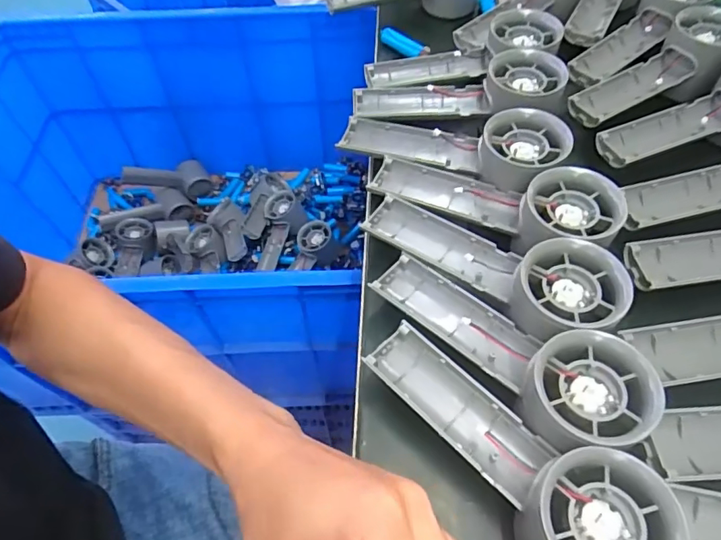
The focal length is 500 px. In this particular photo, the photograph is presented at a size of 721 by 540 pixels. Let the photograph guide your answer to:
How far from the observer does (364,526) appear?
189 millimetres

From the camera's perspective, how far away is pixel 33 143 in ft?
2.463

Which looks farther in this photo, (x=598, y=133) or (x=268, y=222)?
(x=268, y=222)

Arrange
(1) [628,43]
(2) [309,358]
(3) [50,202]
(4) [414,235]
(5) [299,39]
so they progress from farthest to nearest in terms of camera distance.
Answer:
(3) [50,202], (5) [299,39], (2) [309,358], (1) [628,43], (4) [414,235]

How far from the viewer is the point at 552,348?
0.830 feet

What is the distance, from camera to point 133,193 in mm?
913

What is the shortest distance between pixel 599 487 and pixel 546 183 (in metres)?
0.180

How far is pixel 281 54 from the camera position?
0.754 meters

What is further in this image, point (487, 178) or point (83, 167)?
point (83, 167)

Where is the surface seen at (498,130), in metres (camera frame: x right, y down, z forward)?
(0.096, -0.097, 0.350)

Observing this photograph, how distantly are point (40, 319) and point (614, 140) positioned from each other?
414mm

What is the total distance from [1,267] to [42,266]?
1.36 inches

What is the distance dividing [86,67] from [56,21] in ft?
0.256

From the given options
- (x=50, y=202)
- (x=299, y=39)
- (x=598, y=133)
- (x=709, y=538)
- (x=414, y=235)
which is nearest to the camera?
(x=709, y=538)

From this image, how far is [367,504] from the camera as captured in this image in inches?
7.60

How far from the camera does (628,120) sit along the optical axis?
37.9cm

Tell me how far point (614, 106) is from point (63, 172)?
823mm

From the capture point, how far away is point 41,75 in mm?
758

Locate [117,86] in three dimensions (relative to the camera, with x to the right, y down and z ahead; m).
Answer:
(-0.376, -0.284, 0.781)

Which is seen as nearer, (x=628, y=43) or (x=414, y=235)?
(x=414, y=235)

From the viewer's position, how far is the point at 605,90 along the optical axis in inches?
15.83

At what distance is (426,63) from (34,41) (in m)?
0.606

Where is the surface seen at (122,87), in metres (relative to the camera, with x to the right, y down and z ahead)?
(-0.369, -0.283, 0.784)
